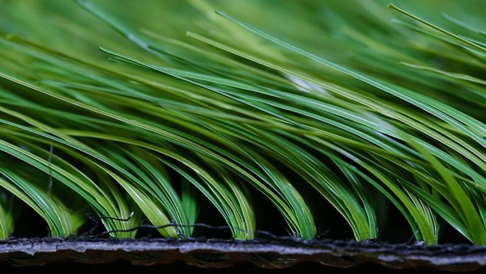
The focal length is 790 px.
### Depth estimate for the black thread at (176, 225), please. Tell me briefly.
12.0 cm.

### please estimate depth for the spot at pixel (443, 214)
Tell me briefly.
I'd estimate 12.1 cm.

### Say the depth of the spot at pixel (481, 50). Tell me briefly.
About 12.6 cm from the camera.

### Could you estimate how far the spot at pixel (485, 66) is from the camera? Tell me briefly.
13.0 cm, roughly.

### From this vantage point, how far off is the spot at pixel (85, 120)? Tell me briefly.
13.0 cm.

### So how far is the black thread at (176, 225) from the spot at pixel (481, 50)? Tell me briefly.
~5.6 cm

